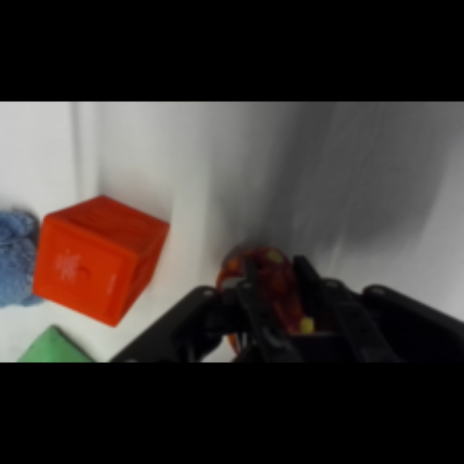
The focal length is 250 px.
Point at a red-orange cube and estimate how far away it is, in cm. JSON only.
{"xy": [98, 259], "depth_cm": 13.9}
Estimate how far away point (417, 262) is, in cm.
16.5
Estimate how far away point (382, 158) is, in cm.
14.9
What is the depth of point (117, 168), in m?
0.172
